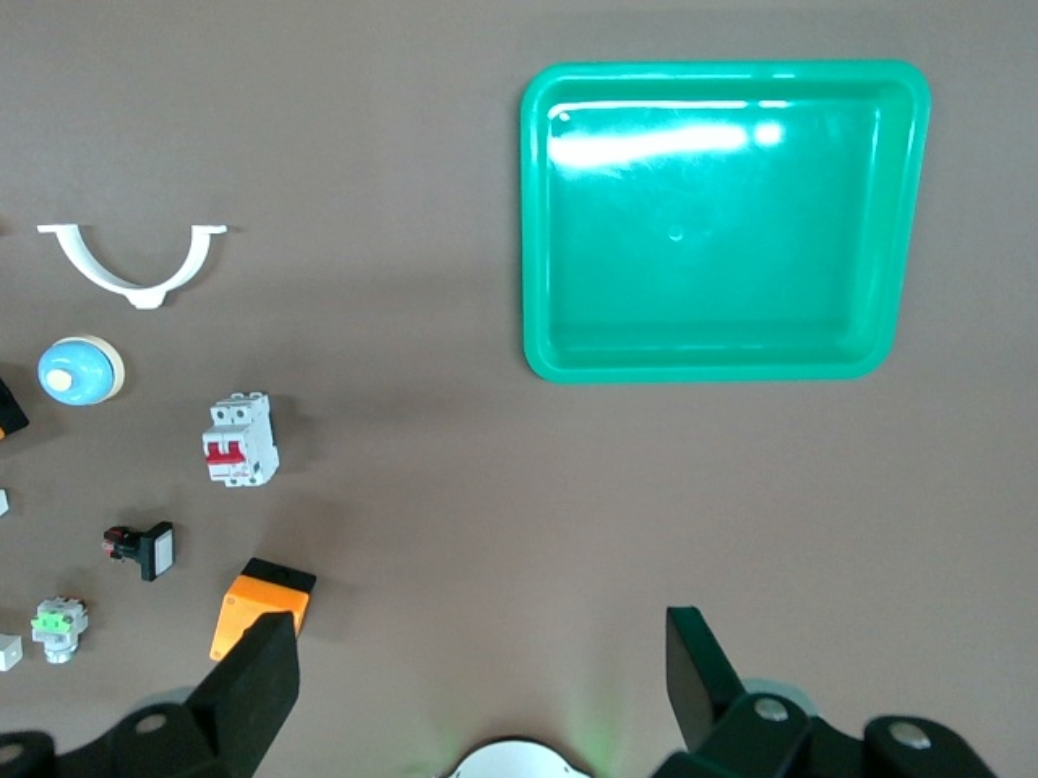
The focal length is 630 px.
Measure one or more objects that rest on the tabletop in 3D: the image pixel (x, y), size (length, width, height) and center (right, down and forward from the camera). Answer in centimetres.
1. white curved plastic handle: [68, 235], [15.3, 6.8, 2.0], [-33.3, -10.8, 55.0] cm
2. small white plastic block: [239, 449], [7.6, 4.5, 6.8], [-24.8, 4.2, 57.1] cm
3. blue round button: [83, 370], [5.7, 5.6, 4.0], [-39.4, -1.7, 56.6] cm
4. green plastic tray: [719, 221], [33.0, 26.1, 2.6], [16.9, -13.8, 54.3] cm

